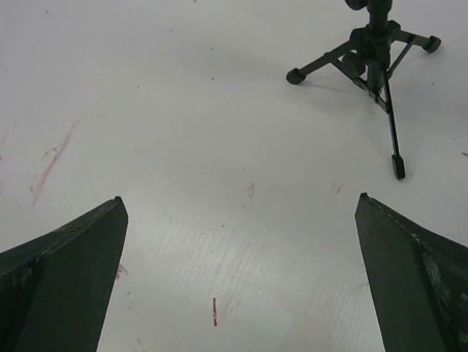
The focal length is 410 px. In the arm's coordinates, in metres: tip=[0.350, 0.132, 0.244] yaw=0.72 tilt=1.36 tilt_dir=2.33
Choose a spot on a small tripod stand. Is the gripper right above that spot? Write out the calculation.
Small tripod stand: pixel (363, 54)
Where the gripper would land: (303, 300)
Offset right in the image ≈ 0.071 m
Offset up in the image ≈ 0.178 m
Image right, in the arm's axes = (cos(yaw), sin(yaw)) = (cos(0.72), sin(0.72)) = (0.752, 0.659)
Image up, in the arm's axes = (-sin(yaw), cos(yaw)) = (-0.659, 0.752)
Move = offset right × image right + offset up × image up = 0.071 × (0.752, 0.659) + 0.178 × (-0.659, 0.752) = (-0.064, 0.181) m
New position = tip + move = (0.350, 0.132) + (-0.064, 0.181) = (0.286, 0.313) m
Distance to move = √((-0.064)² + 0.181²) = 0.192 m
Lined up (within 0.02 m)? 0.192 ≥ 0.02, so no
